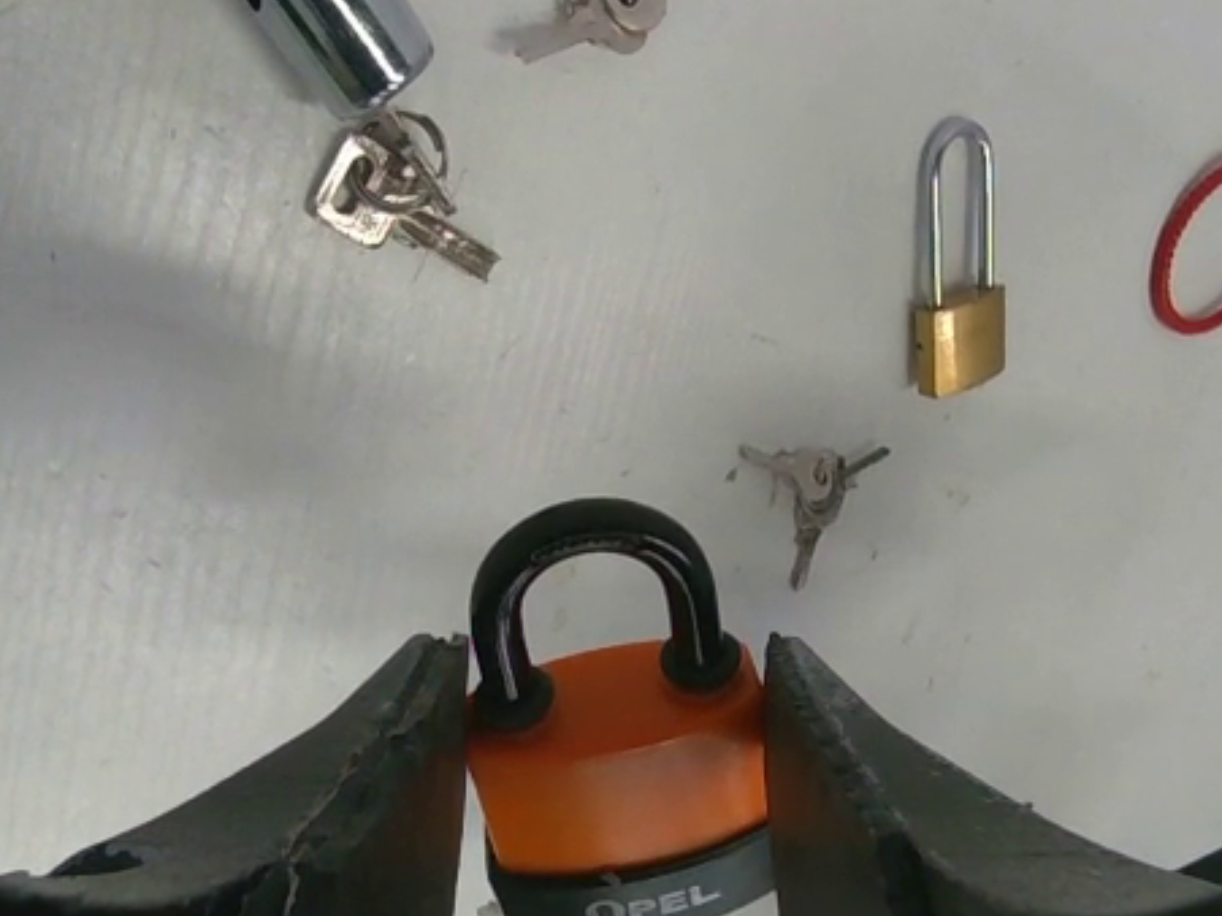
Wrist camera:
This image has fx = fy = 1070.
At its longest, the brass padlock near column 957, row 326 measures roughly 7.4 cm.
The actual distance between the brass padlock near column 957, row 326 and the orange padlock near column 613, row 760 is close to 20.3 cm.
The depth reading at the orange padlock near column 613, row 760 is 14.0 cm.
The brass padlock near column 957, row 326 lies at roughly 29.6 cm from the camera.
